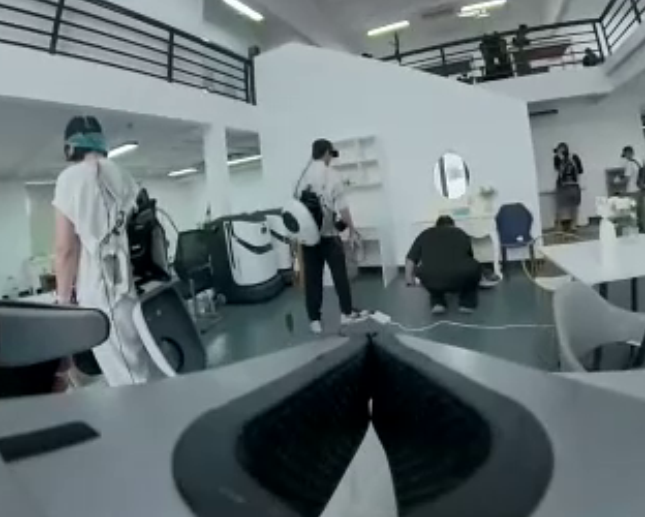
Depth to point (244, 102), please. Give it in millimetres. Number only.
4432

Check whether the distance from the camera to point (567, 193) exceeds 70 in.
yes

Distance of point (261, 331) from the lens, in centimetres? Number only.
306.6

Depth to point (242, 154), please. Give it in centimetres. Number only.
613.7

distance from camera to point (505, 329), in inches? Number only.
87.7

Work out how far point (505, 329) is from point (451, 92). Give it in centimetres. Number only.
283.6

